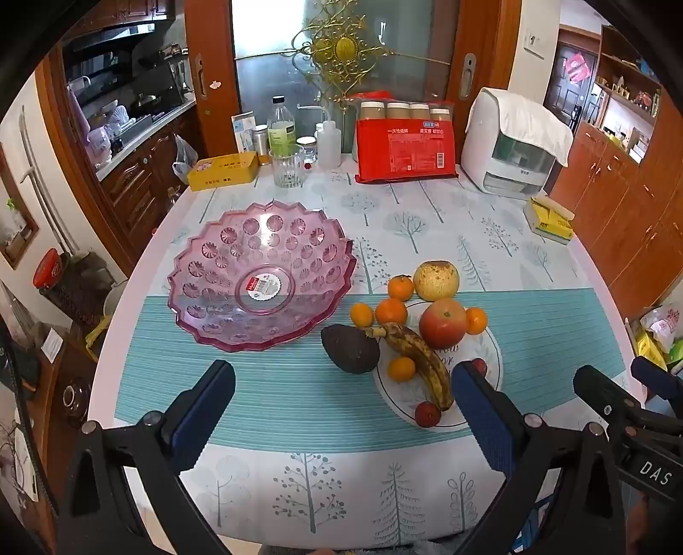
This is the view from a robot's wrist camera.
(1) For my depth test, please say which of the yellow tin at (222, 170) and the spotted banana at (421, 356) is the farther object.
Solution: yellow tin
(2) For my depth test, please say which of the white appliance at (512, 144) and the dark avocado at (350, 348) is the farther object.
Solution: white appliance
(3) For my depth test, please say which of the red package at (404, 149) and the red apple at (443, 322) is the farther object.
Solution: red package
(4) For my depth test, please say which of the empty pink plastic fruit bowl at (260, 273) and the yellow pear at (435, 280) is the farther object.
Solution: empty pink plastic fruit bowl
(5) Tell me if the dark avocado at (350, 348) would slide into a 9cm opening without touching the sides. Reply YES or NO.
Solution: YES
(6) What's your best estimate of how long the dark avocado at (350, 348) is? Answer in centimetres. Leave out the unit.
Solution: 7.4
